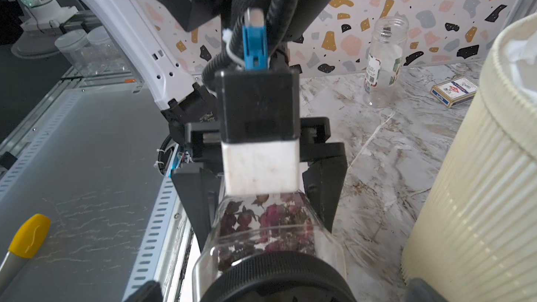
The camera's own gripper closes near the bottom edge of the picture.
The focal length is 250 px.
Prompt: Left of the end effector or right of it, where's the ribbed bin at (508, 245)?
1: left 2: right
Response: 2: right

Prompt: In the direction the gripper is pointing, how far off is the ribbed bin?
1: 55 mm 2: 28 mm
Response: 1: 55 mm

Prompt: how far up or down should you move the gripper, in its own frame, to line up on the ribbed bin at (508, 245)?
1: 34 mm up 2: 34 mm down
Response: 2: 34 mm down

